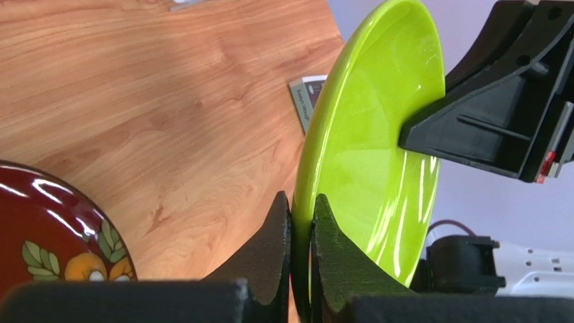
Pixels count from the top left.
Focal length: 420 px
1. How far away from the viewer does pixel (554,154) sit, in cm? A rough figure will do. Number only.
23
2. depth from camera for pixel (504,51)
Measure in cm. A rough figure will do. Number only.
23
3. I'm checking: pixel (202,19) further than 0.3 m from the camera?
yes
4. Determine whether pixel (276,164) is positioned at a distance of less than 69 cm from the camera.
yes
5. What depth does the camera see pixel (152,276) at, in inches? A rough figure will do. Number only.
11
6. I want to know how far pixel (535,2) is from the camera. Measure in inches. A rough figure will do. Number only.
10
